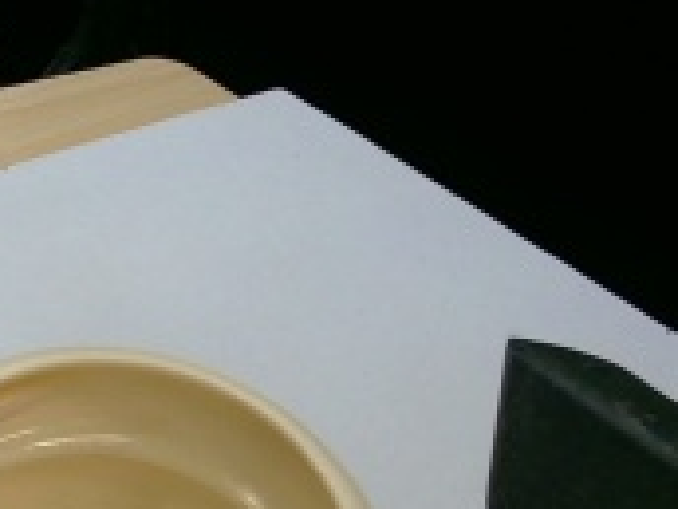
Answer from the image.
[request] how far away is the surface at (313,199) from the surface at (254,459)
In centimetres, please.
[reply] Roughly 28.2 cm.
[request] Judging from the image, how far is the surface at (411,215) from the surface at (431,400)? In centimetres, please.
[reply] That's roughly 13.7 cm.
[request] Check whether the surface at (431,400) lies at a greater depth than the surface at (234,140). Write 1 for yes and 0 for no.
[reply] 0
